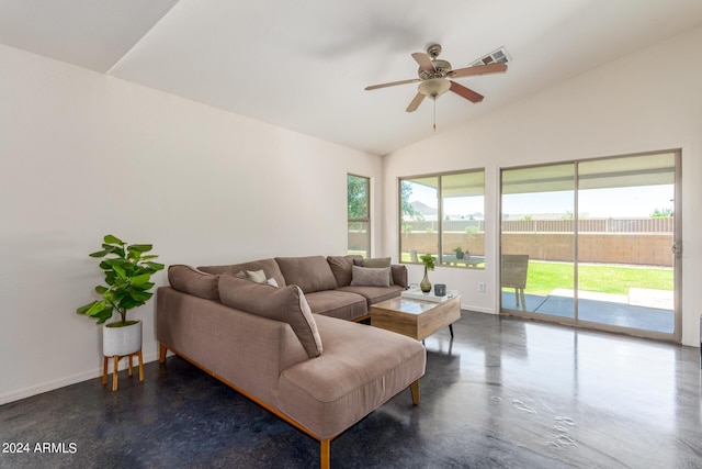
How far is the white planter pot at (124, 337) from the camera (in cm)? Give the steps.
Opposite edges: (102, 339), (141, 339)
Real span ~ 30.8 cm
Apparent span = 141 - 102 = 39 px
Focal length ~ 320 px
Distance from the camera = focal length * real span / apparent span = 320 * 30.8 / 39 = 252.7 cm
